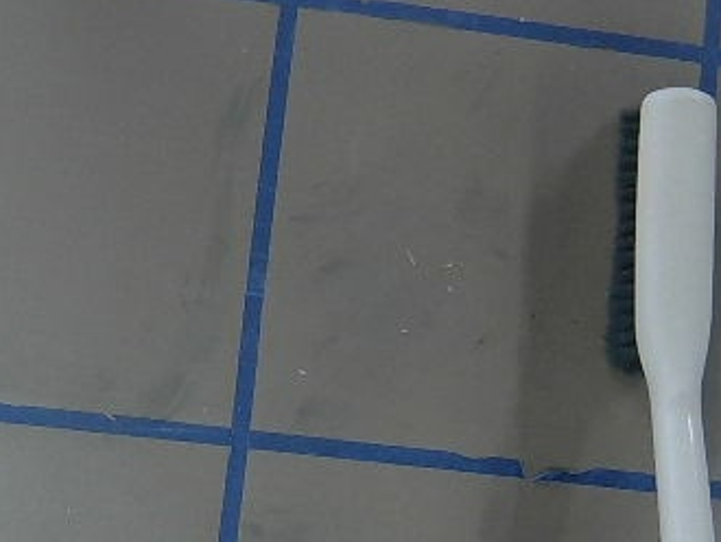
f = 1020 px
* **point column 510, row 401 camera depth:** 54.6 cm
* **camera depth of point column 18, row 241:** 52.0 cm
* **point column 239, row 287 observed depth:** 53.3 cm
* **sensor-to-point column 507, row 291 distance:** 55.3 cm
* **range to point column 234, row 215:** 53.8 cm
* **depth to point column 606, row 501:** 54.6 cm
